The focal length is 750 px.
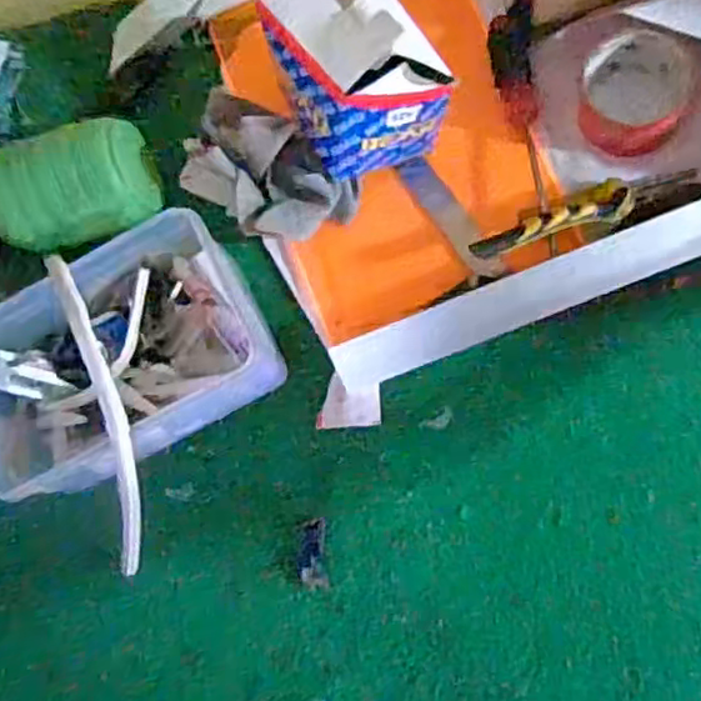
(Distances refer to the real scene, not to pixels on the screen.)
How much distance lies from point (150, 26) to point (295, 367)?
33.9cm

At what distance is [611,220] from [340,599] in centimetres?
37.5

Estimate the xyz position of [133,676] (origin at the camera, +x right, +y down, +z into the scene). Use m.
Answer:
(-0.173, 0.272, 0.638)

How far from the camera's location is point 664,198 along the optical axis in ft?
1.90

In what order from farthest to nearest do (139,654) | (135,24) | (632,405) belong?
(135,24), (139,654), (632,405)

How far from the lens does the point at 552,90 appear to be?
0.63 m

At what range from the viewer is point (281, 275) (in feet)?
2.21

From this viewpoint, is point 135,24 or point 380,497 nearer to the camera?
point 380,497

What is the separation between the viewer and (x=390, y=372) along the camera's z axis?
624 mm

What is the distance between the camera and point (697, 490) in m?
0.55

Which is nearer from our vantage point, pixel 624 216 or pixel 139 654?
pixel 624 216

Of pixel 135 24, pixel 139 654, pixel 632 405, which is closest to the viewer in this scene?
pixel 632 405

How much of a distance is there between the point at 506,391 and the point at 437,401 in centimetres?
5.7

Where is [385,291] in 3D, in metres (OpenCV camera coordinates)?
(0.036, -0.048, 0.646)

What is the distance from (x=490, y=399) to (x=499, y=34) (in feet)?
1.03

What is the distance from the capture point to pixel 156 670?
0.64 meters

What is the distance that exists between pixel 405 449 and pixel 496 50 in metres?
0.35

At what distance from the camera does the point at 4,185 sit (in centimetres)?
65.8

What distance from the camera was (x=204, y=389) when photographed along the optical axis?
2.063 ft

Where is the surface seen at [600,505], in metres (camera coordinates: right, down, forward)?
(0.201, 0.123, 0.567)

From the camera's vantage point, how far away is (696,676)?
0.52 metres

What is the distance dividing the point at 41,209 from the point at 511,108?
0.40 metres
